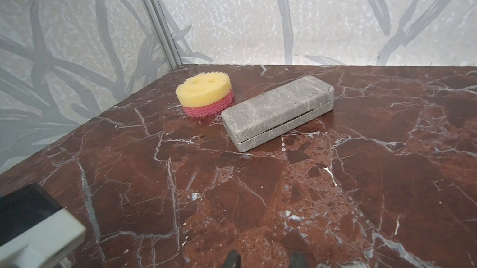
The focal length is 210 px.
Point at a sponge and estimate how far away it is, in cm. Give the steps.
Position in the image: (204, 93)
Edges: (181, 104), (230, 84)
Apparent size = √((230 − 181)² + (104 − 84)²) = 53 px
Real size ≈ 9.2 cm
Depth = focal length × real size / apparent size = 210 × 9.2 / 53 = 36.5 cm
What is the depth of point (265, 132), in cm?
28.1
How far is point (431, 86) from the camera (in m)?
0.321
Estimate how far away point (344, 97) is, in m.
0.342
